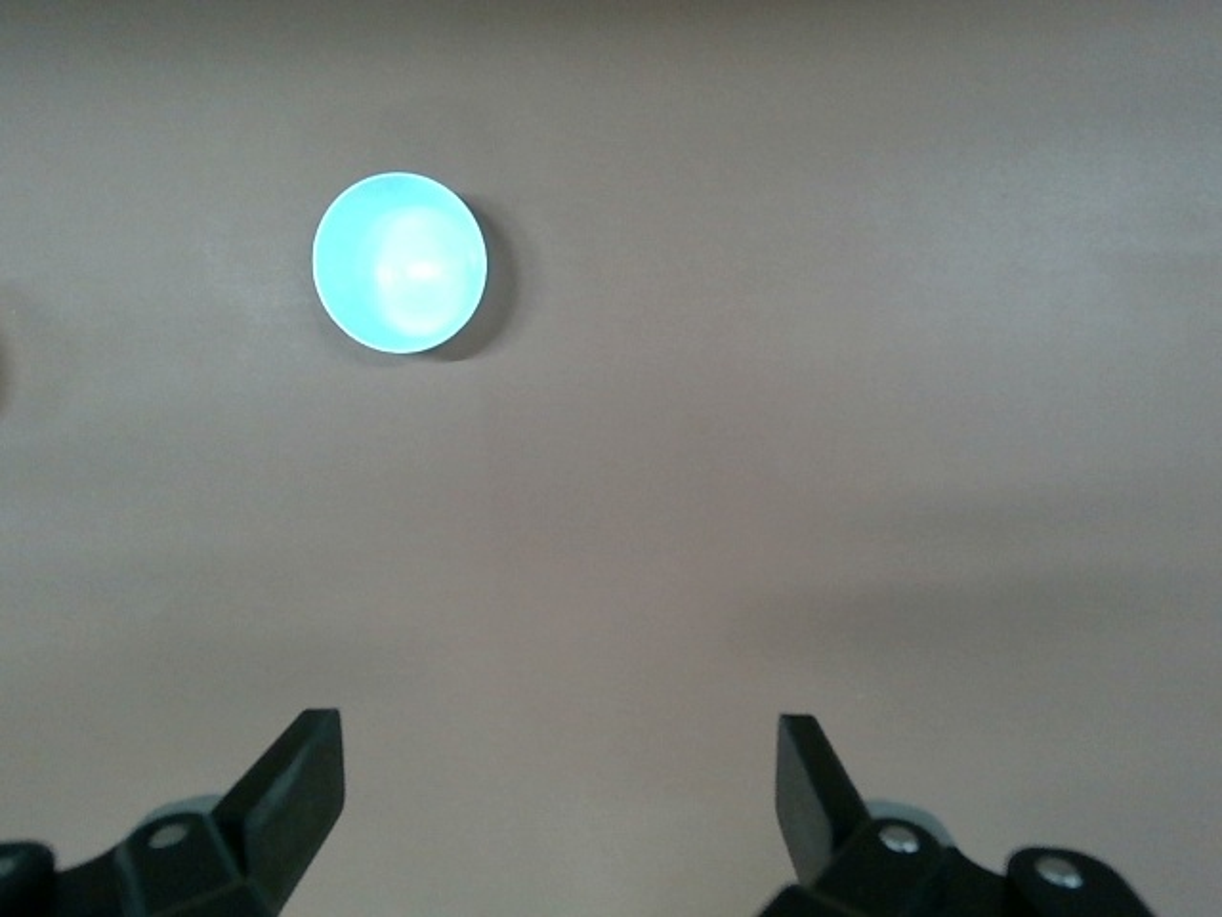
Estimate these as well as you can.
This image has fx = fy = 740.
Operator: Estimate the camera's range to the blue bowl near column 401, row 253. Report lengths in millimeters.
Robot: Roughly 535 mm.
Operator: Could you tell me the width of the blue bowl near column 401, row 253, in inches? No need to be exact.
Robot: Roughly 5 in.
